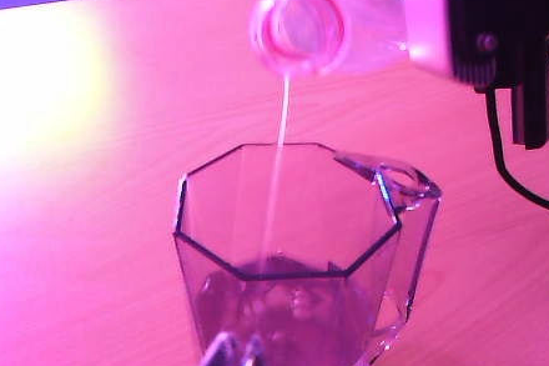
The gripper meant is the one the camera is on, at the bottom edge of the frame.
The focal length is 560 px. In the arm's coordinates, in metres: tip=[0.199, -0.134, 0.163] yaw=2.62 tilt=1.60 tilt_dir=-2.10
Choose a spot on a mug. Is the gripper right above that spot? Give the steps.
Mug: pixel (298, 256)
Going straight down, the gripper lands: below the picture
Error right in the picture ~ 0.009 m
Error up in the picture ~ 0.135 m
Picture right, in the arm's axes = (cos(yaw), sin(yaw)) = (cos(2.62), sin(2.62)) = (-0.867, 0.498)
Picture up, in the arm's axes = (-sin(yaw), cos(yaw)) = (-0.498, -0.867)
Move = error right * picture right + error up * picture up = 0.009 * (-0.867, 0.498) + 0.135 * (-0.498, -0.867) = (-0.075, -0.113) m
New position = tip + move = (0.199, -0.134) + (-0.075, -0.113) = (0.124, -0.247) m
Length of the move = sqrt((-0.075)**2 + (-0.113)**2) = 0.136 m
Lined up (within 0.02 m)? 0.136 >= 0.02, so no
